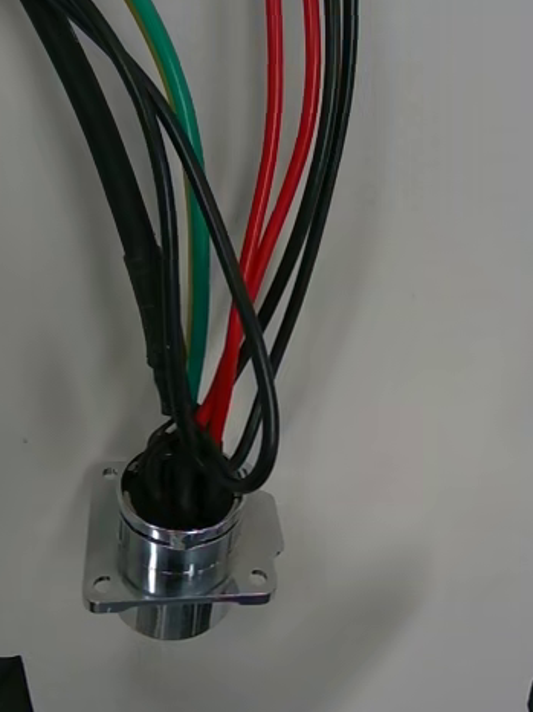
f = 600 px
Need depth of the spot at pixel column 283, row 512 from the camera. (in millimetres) About 127 mm from the camera.
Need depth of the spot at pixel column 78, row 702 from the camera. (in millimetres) About 133 mm from the camera.
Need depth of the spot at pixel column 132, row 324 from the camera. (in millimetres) About 115 mm from the camera.
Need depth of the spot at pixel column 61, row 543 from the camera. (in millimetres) About 124 mm from the camera.
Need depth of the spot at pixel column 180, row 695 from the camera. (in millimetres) About 135 mm from the camera.
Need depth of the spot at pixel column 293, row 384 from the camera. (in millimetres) About 120 mm from the camera.
